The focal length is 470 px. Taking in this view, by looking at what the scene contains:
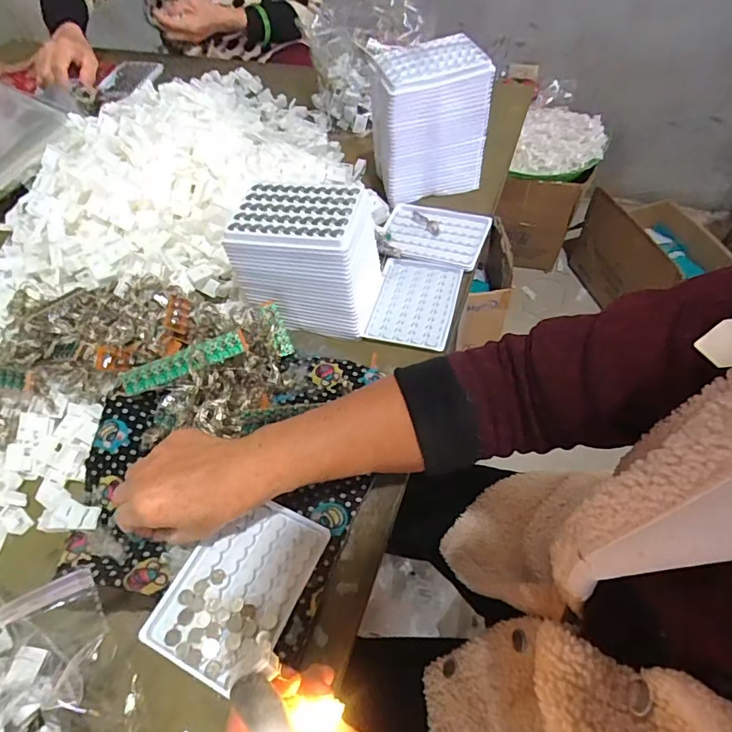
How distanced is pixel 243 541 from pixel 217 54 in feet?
3.73

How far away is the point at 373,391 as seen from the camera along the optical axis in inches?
14.45

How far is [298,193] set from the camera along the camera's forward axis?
477 mm

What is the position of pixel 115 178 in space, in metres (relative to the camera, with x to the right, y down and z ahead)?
(-0.293, -0.220, 0.552)

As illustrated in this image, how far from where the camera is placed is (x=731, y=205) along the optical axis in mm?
1487

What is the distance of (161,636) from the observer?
0.35 meters

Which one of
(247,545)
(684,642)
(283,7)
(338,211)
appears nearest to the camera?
(684,642)

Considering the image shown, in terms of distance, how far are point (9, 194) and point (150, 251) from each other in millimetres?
369

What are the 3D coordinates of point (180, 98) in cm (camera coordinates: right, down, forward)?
(-25.1, -36.1, 63.7)

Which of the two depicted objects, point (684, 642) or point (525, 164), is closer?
point (684, 642)

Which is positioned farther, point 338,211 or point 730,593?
point 338,211

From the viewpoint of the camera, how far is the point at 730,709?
0.18 m

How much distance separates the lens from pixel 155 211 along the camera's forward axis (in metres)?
0.55

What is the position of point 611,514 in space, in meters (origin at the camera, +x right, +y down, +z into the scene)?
(0.128, 0.077, 0.245)

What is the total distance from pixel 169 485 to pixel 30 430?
8.75 inches

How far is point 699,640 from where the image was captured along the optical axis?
218 millimetres

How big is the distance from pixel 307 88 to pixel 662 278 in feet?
3.40

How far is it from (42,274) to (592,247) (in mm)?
1294

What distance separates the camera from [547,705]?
253 millimetres

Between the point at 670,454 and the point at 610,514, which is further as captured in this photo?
the point at 610,514

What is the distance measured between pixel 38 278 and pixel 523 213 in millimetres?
1153

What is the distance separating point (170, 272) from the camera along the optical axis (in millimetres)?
524

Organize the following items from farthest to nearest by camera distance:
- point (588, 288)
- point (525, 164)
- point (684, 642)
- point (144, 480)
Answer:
point (588, 288), point (525, 164), point (144, 480), point (684, 642)
